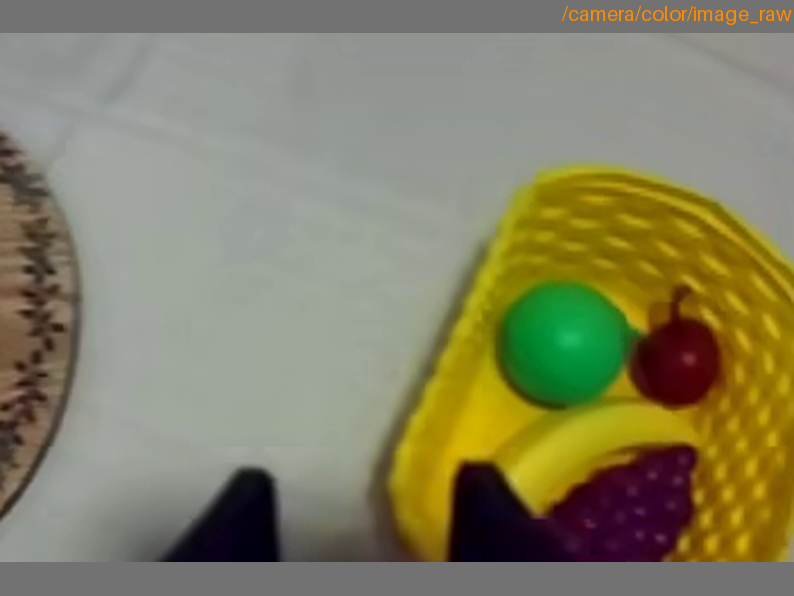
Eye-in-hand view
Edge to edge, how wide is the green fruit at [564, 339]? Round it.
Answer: 6 cm
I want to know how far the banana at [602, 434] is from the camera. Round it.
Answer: 42 cm
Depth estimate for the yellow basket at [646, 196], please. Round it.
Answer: 41 cm
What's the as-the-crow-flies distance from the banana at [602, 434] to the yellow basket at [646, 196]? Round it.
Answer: 12 cm
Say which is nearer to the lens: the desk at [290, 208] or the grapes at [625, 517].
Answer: the grapes
